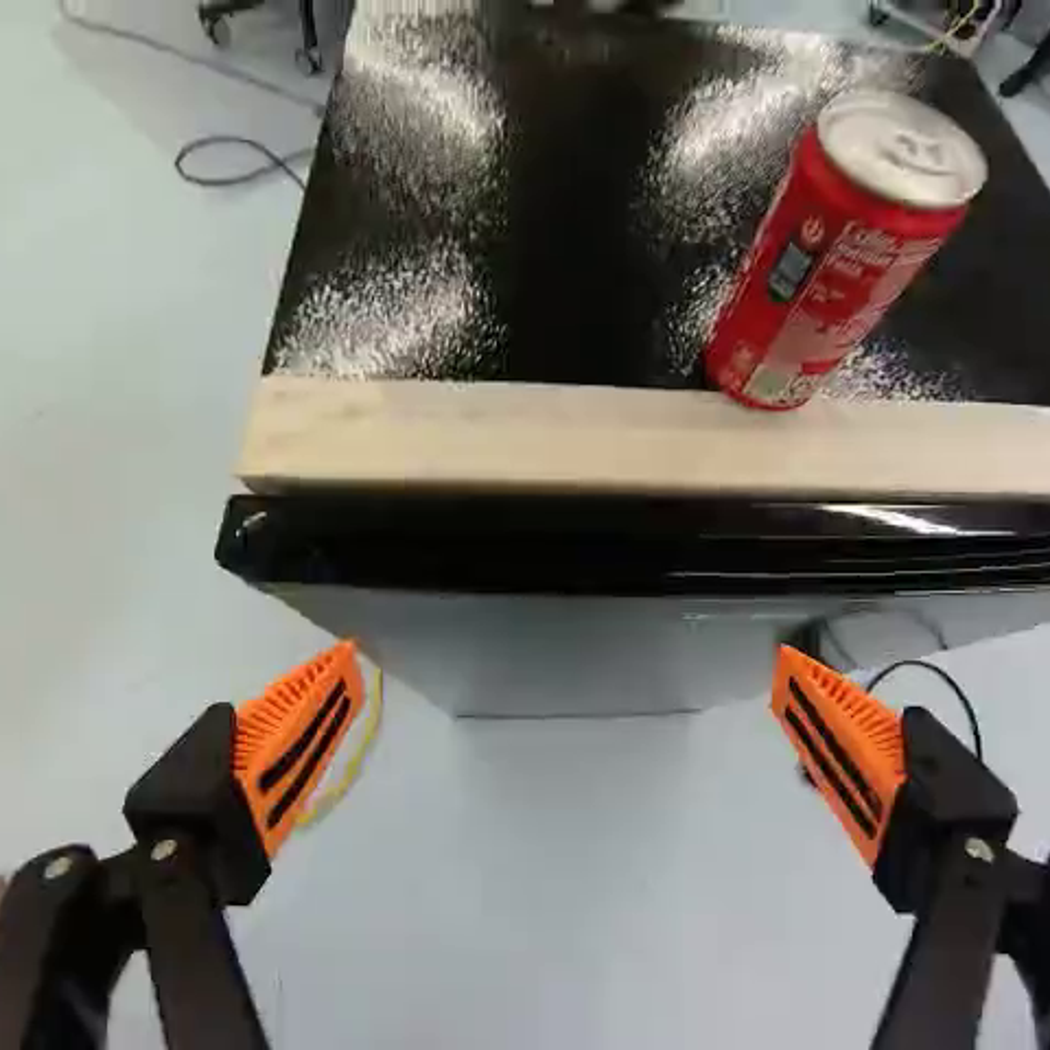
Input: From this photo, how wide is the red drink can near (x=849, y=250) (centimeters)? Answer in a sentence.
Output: I'd put it at 5.5 centimeters.
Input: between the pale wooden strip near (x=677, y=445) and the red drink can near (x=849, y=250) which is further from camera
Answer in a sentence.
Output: The pale wooden strip is further away.
